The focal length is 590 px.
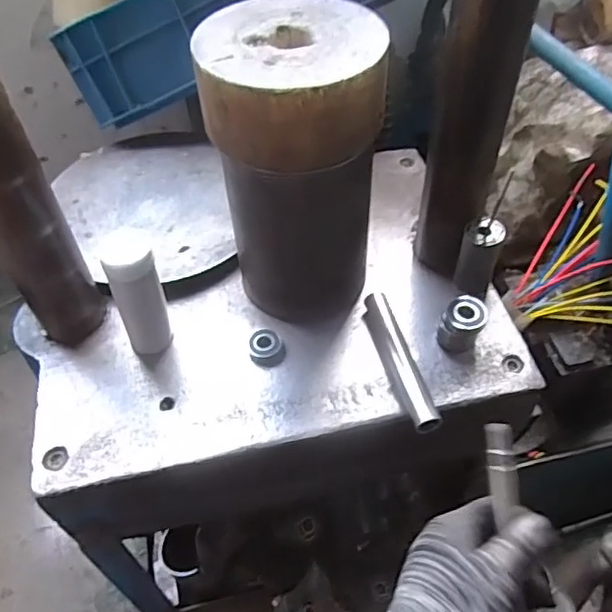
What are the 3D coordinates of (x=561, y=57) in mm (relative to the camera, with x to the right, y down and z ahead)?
(291, -282, 669)

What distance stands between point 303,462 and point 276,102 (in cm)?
53.3

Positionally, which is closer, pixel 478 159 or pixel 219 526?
pixel 478 159

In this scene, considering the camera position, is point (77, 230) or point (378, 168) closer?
point (77, 230)

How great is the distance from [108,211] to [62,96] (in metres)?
0.457

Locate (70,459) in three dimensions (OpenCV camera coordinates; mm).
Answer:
(-202, 132, 509)

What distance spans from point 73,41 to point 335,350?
481mm

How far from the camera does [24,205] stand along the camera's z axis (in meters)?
0.483

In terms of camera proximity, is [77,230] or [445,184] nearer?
[445,184]

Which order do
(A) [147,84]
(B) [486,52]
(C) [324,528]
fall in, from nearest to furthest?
1. (B) [486,52]
2. (A) [147,84]
3. (C) [324,528]

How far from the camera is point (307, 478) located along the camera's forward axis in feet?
2.647

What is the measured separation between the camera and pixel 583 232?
0.680 m

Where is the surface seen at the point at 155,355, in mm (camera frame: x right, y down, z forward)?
(-147, 49, 578)

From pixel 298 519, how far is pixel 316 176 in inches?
20.46

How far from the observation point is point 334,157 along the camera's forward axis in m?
0.450

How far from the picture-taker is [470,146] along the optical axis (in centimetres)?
52.5

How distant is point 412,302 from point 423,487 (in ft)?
0.998

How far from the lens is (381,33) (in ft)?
1.477

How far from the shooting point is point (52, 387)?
558 mm

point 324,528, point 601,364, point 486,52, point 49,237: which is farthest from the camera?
point 324,528

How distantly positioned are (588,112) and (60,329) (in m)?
0.663

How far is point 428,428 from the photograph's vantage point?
50.1 centimetres

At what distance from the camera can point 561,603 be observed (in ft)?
1.259
